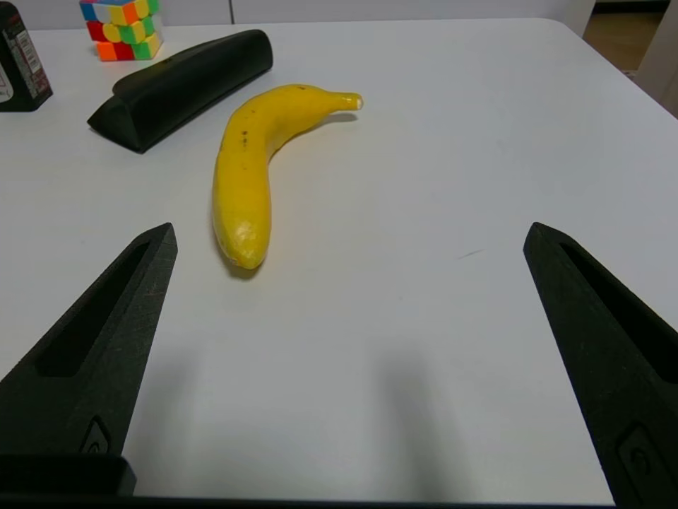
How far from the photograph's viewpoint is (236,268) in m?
0.243

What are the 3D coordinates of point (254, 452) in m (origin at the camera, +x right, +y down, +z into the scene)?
(-0.031, 0.074, 0.168)

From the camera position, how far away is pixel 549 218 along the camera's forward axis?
28.3 cm

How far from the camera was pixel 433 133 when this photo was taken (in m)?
0.363

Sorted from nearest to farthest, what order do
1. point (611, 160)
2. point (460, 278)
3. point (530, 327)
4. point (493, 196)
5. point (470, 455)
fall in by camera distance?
1. point (470, 455)
2. point (530, 327)
3. point (460, 278)
4. point (493, 196)
5. point (611, 160)

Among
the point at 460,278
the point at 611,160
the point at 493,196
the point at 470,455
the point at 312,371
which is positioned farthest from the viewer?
the point at 611,160

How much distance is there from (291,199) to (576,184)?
0.616 ft

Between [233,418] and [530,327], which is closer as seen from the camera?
[233,418]

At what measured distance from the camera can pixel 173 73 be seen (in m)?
0.344

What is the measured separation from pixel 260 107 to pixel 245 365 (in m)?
0.189

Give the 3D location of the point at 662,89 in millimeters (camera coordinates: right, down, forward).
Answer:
(512, -262, 764)

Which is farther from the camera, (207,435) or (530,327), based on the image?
(530,327)

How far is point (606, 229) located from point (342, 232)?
154 mm

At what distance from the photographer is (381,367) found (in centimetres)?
19.9

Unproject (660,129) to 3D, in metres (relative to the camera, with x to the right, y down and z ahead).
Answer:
(0.252, -0.098, 0.376)

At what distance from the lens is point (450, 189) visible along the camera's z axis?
1.002 ft

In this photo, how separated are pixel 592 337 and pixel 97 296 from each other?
0.102 meters

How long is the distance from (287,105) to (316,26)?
271 millimetres

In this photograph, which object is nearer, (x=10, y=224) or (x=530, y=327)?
(x=530, y=327)

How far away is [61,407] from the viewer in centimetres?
6.8

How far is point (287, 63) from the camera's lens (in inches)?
18.40

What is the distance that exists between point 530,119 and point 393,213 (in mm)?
179

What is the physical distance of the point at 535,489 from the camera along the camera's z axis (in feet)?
0.534
